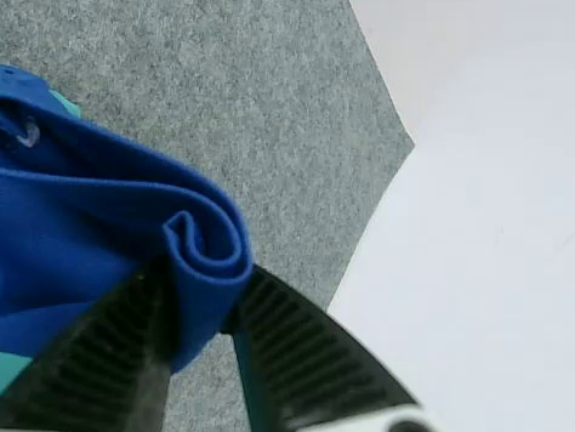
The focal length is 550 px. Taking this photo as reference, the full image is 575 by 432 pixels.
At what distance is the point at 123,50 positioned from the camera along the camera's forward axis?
0.973 feet

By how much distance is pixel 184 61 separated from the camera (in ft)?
1.094

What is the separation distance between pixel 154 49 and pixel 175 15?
2.6 cm

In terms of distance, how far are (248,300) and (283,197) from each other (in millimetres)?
326

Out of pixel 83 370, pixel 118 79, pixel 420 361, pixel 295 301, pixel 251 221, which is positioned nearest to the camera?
pixel 83 370

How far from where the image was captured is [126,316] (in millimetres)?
111

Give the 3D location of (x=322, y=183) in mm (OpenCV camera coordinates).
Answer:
(30, -28, 486)

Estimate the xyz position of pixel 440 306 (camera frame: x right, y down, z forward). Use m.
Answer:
(0.135, 0.080, 0.507)

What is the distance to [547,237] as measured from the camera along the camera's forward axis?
49.5cm

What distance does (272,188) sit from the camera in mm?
429

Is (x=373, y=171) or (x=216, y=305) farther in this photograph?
(x=373, y=171)

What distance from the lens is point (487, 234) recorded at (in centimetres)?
52.1

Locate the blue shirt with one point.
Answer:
(23, 226)

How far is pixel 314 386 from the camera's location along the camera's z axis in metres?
0.094

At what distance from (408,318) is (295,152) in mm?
189

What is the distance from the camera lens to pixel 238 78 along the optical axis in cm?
37.3

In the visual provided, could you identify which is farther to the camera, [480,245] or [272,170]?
[480,245]

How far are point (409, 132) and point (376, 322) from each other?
220mm
